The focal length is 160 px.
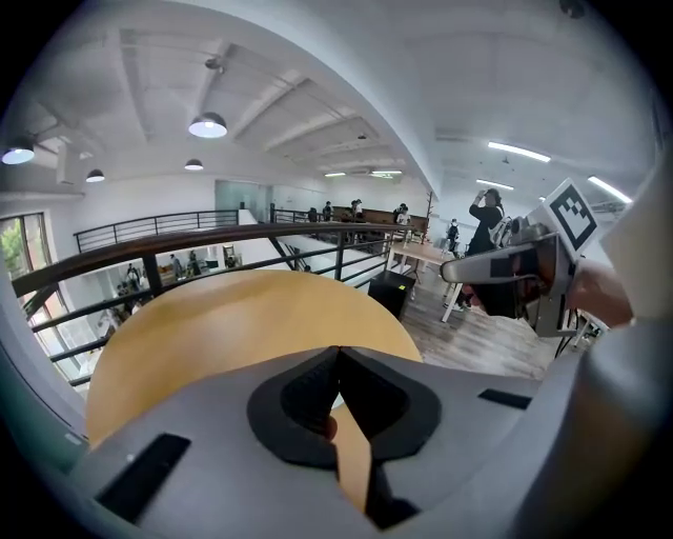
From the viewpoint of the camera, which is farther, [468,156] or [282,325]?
[468,156]

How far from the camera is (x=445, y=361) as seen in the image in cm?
119.3

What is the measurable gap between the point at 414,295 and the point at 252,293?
8.144 feet

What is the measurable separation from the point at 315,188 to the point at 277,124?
13.004 feet

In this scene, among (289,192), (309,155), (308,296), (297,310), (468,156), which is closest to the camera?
(297,310)

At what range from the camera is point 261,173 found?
5978 millimetres

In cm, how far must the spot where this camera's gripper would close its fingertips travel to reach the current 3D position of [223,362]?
37.7

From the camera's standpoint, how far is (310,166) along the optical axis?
7149 millimetres

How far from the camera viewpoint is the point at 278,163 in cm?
634.7

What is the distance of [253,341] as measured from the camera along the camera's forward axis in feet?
1.245

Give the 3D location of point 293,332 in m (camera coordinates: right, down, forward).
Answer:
(-0.125, 0.190, 0.437)

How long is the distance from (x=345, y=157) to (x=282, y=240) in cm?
442.5

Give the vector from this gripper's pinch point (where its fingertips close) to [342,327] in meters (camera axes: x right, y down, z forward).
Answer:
(0.010, 0.138, 0.373)

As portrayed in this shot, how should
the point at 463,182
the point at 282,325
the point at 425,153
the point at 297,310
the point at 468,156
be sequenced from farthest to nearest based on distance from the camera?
1. the point at 463,182
2. the point at 468,156
3. the point at 425,153
4. the point at 297,310
5. the point at 282,325

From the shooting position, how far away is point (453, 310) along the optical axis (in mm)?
2066

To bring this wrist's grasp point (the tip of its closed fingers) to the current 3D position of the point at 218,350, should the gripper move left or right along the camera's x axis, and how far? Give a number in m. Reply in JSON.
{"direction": "left", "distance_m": 0.312}

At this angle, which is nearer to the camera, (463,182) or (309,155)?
(463,182)

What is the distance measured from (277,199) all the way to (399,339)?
836.7cm

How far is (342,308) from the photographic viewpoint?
0.583 metres

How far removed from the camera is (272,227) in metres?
0.911

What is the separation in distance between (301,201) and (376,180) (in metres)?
4.017

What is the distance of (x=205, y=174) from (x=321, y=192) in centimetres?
520.8

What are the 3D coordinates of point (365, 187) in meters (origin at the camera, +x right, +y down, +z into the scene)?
(1.370, -3.778, 6.993)

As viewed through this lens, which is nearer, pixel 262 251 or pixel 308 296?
pixel 308 296

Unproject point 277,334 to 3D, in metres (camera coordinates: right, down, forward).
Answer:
(-0.171, 0.192, 0.420)

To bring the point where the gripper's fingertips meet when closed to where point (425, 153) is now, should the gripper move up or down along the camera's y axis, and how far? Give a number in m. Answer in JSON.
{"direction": "up", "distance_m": 2.552}

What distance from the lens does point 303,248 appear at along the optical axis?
5.825 meters
